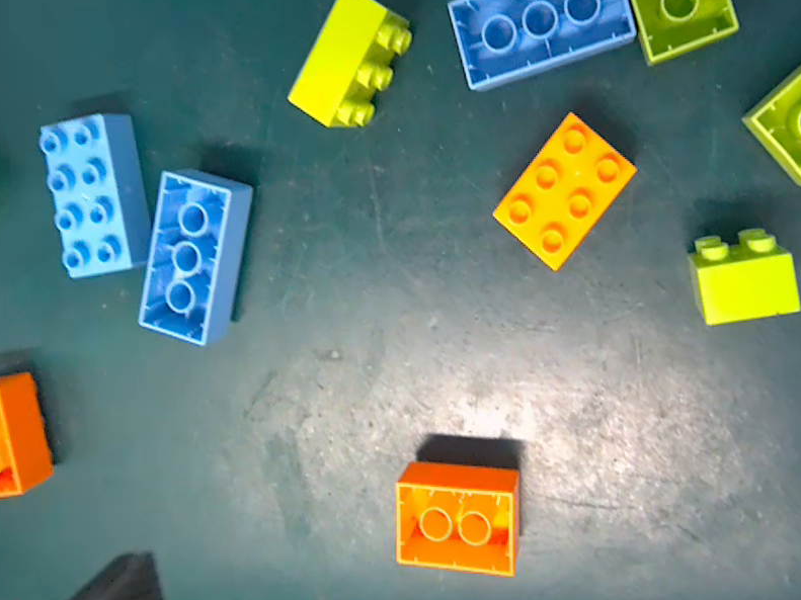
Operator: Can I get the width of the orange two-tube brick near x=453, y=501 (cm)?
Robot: About 5 centimeters, judging by the image.
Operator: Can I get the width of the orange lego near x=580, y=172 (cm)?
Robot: About 3 centimeters, judging by the image.
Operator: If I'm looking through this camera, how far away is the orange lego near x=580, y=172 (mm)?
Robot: Estimated at 258 millimeters.
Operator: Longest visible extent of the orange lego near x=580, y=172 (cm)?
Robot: Estimated 5 centimeters.
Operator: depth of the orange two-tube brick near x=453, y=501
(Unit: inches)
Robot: 11 inches.
